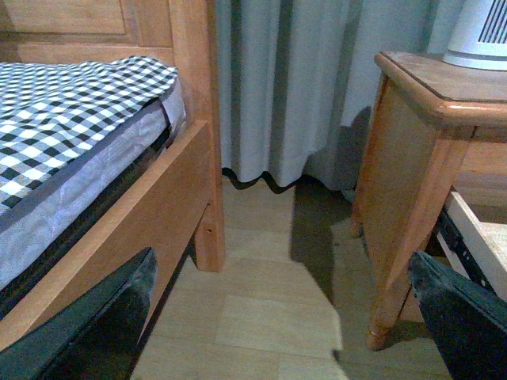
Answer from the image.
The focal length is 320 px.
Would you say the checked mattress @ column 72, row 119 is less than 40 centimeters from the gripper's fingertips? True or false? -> true
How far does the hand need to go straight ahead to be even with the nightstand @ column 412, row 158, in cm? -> about 34.4 centimeters
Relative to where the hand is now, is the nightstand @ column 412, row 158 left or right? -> right
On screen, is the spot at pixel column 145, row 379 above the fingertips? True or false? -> false
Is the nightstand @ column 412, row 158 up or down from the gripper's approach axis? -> down
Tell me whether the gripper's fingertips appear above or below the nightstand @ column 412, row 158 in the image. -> below
